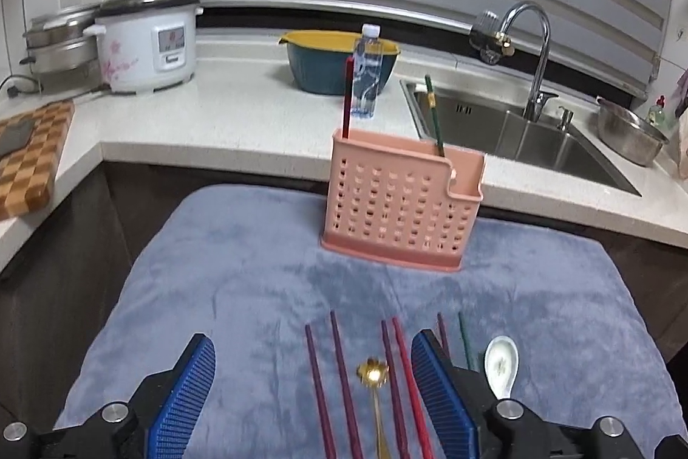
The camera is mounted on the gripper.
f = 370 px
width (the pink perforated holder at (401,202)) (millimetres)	185
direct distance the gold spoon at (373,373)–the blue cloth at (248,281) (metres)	0.177
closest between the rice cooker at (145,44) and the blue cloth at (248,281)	blue cloth
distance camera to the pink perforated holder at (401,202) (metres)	0.425
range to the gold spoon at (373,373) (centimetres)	32.5
